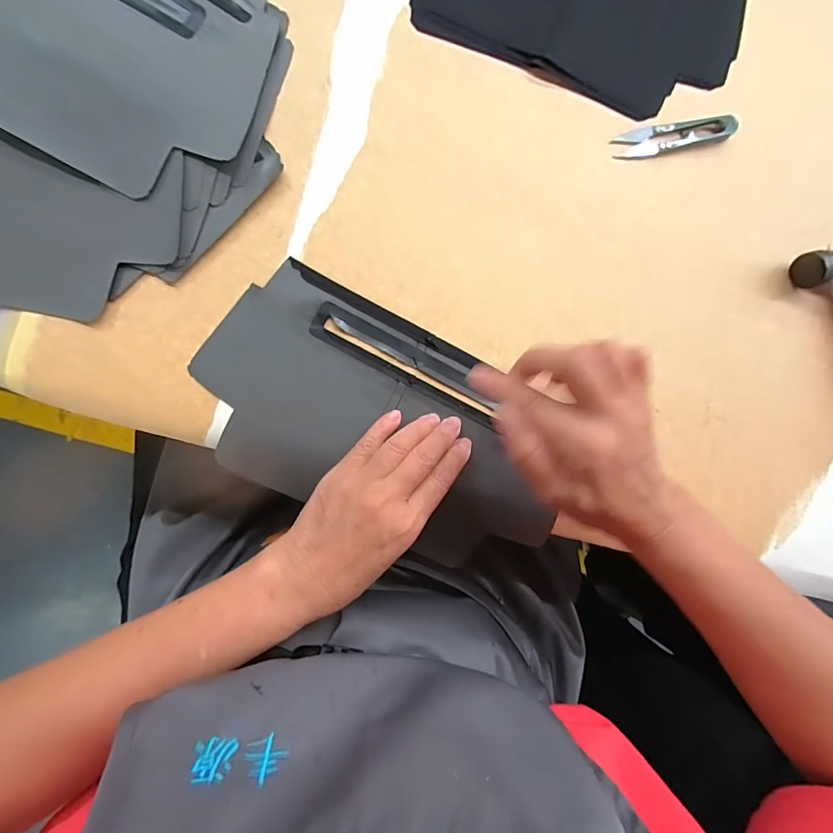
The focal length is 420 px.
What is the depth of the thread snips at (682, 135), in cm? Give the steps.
Opposite edges: (610, 144), (738, 122)
True size ≈ 10.8 cm
Size in pixels = √((738 − 610)² + (144 − 122)²) = 130 px
Distance = focal length × true size / size in pixels = 420 × 10.8 / 130 = 34.9 cm
